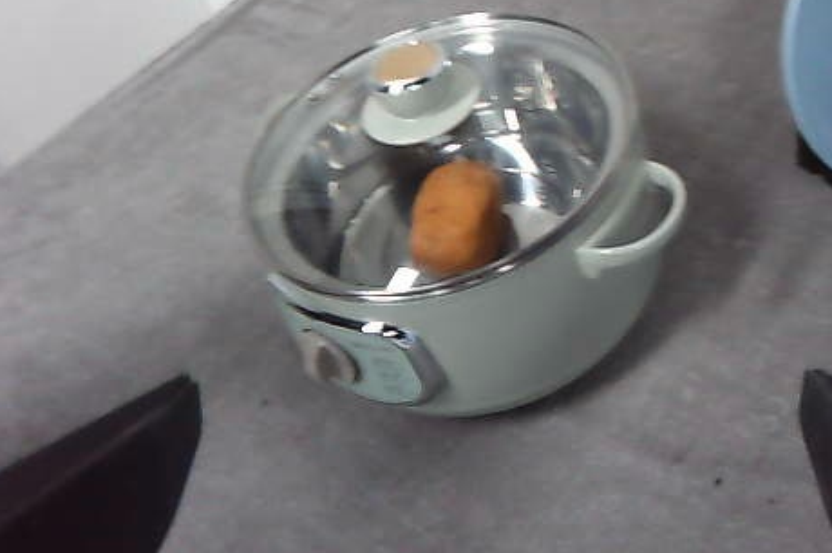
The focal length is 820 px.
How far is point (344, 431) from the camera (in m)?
0.520
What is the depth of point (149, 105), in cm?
85.9
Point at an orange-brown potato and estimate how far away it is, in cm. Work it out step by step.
Position in the image: (458, 219)
Opposite edges: (413, 218), (503, 218)
Size in pixels = 503 - 413 = 90 px
Actual size: about 5.7 cm
Depth = focal length * actual size / size in pixels = 820 * 5.7 / 90 = 51.9 cm
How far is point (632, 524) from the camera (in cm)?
42.9
